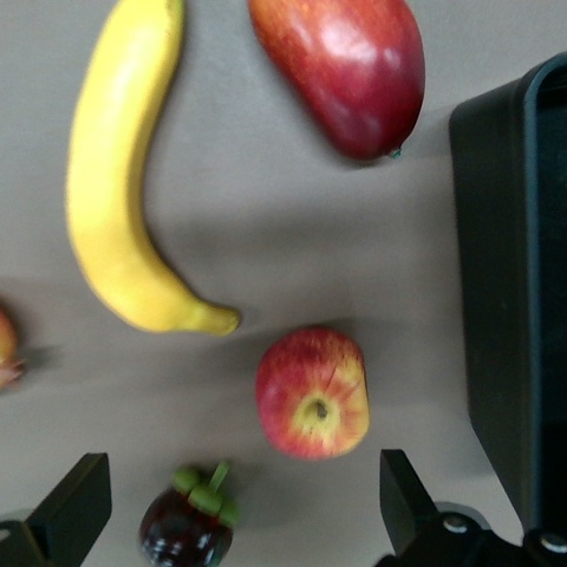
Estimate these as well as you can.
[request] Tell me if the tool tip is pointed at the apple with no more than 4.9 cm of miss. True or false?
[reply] true
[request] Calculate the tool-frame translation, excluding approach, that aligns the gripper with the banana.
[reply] left by 7.0 cm and up by 11.2 cm
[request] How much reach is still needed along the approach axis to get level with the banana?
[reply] 7.9 cm
